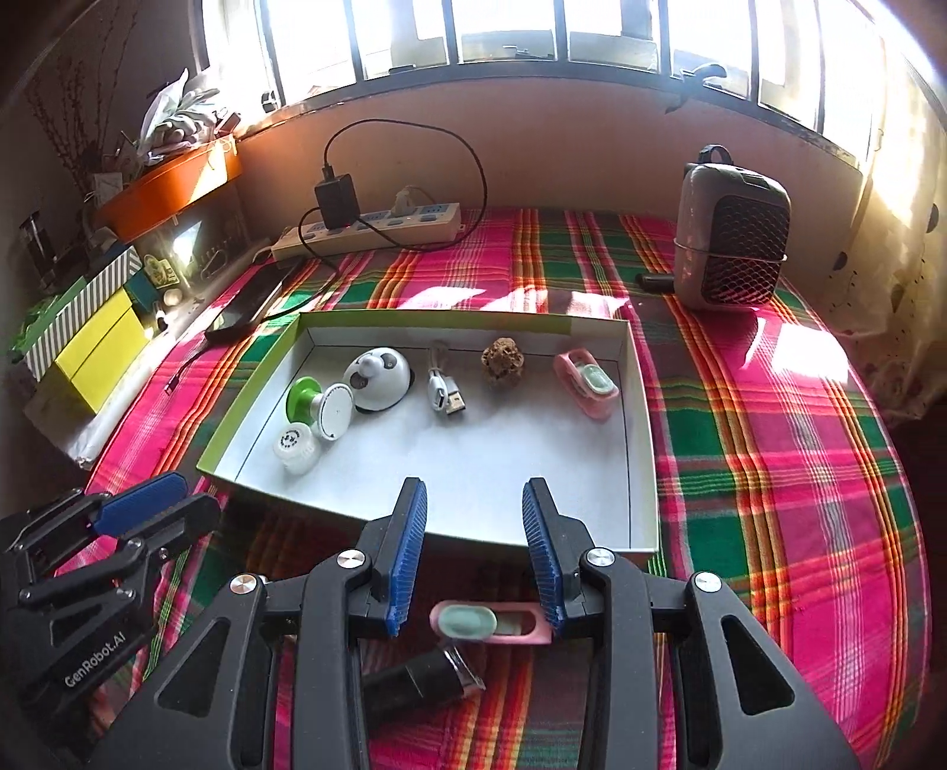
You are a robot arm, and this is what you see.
Measure the green-rimmed white cardboard box at 474,458 to the wrinkled brown walnut at 501,359, straight line. -> 5.9 cm
Is the wrinkled brown walnut more than 4.3 cm wide, edge to edge? -> no
